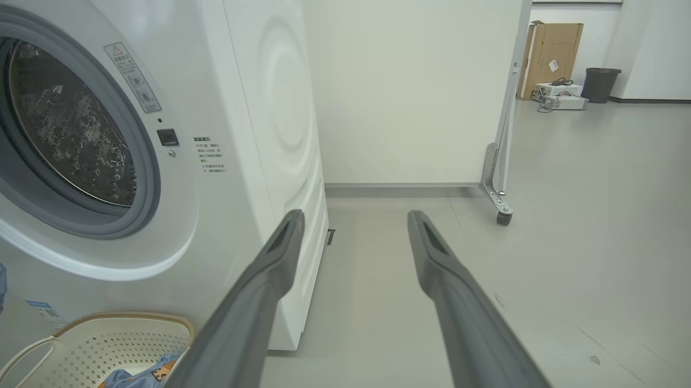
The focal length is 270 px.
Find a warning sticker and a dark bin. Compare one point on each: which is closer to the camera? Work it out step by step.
Warning sticker: at (116, 50), depth ~ 28.4 cm
Dark bin: at (601, 77), depth ~ 254.6 cm
Comparison: 28.4 < 254.6
Answer: warning sticker
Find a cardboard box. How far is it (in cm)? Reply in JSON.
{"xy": [553, 42], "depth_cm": 278.5}
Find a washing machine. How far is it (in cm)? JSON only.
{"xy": [162, 162], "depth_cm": 35.1}
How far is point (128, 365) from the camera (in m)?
0.562
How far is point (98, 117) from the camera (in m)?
0.407
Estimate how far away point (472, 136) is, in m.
0.936
